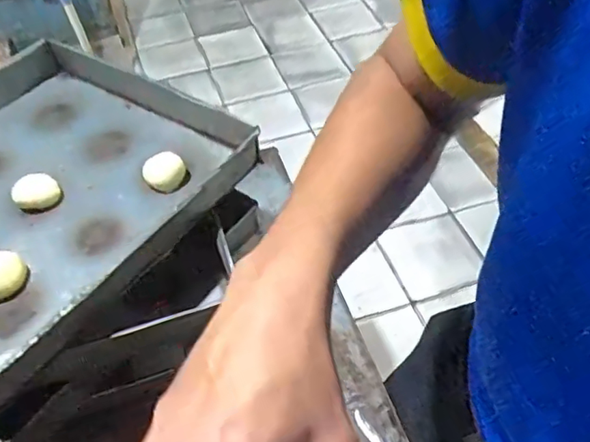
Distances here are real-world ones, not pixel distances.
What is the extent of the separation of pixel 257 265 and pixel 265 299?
29 millimetres

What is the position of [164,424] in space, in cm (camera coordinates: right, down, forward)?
(-6.2, 9.6, 24.7)

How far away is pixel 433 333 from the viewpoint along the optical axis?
67.1cm

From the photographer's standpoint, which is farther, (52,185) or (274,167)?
(274,167)

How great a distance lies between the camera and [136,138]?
2.751 ft

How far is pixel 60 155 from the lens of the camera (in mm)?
801

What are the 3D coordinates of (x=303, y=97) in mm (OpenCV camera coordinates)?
(34, -599, 2699)

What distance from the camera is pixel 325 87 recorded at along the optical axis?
276.6cm

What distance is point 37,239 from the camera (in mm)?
700

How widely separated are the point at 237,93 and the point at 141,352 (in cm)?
236.8

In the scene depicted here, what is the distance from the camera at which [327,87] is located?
9.068 feet

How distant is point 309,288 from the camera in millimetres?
277

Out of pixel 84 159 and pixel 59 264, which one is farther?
pixel 84 159

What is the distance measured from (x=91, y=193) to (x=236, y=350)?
571 mm

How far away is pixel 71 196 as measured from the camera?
747mm

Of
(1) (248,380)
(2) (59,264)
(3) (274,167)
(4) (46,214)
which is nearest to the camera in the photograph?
(1) (248,380)

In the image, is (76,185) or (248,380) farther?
(76,185)

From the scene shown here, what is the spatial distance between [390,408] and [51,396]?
425 millimetres

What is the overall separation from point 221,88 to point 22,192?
7.262 feet

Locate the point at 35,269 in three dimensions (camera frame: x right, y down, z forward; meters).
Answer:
(-0.324, 0.061, 0.659)

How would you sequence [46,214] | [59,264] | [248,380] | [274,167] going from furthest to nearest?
[274,167] → [46,214] → [59,264] → [248,380]

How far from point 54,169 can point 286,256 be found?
1.994 ft

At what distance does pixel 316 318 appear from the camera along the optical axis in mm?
264
